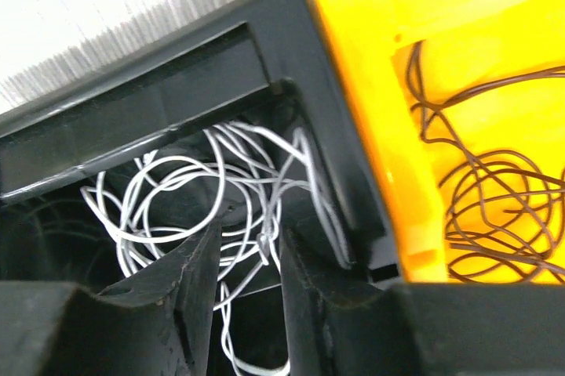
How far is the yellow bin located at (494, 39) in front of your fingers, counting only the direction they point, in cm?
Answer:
3.9 cm.
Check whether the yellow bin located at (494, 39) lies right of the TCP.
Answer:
Yes.
